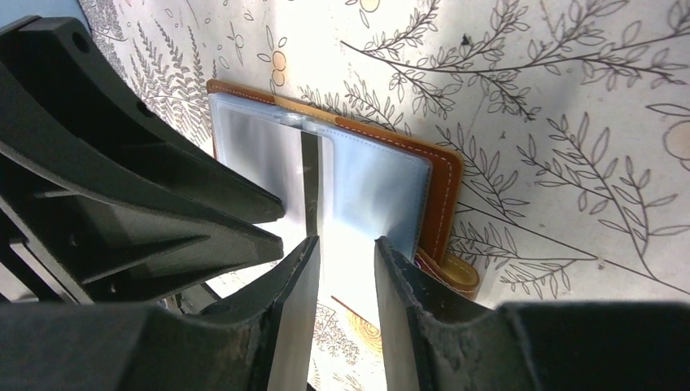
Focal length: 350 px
Q: What distance separates the spot at pixel (526, 230) from the camera?
A: That's 11.7 cm.
Q: What distance separates the spot at pixel (187, 254) from the camera?
A: That's 15.4 cm.
Q: What distance separates the spot at pixel (451, 42) from the camera?
A: That's 11.2 cm.
Q: What distance separates the spot at pixel (324, 101) from the camera?
A: That's 15.7 cm.
Q: What distance separates the spot at pixel (52, 271) from the camera?
A: That's 12.6 cm.
Q: What distance separates the spot at pixel (149, 63) from the camera?
A: That's 25.9 cm.
